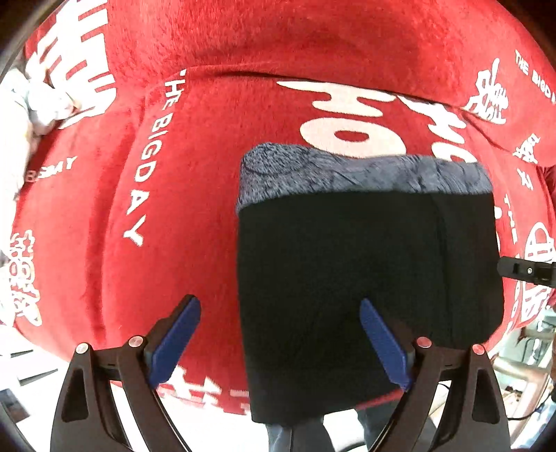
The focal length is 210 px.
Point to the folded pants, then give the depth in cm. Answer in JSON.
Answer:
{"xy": [365, 271], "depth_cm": 13.0}

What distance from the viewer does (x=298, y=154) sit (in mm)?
155

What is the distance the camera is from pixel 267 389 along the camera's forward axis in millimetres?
113

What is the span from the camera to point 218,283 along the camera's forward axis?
0.586ft

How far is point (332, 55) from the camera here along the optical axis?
19.4cm

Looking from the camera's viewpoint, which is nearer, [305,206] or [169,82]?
[305,206]

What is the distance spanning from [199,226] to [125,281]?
0.098 m

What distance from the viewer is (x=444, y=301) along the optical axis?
4.83 inches

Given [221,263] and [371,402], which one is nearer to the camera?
[371,402]

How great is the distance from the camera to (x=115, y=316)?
162 millimetres

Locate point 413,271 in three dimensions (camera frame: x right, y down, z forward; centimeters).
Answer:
(9.7, 2.5, 13.0)

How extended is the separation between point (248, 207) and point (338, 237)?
2.54 inches

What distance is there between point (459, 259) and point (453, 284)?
0.022 meters

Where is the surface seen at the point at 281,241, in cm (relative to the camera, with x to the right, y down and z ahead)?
(0.2, 0.4, 13.7)

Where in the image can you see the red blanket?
(209, 139)

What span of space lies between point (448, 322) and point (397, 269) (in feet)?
0.223

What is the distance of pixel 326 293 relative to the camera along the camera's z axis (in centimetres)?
12.7

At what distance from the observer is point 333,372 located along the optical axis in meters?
0.113

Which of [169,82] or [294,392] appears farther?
[169,82]
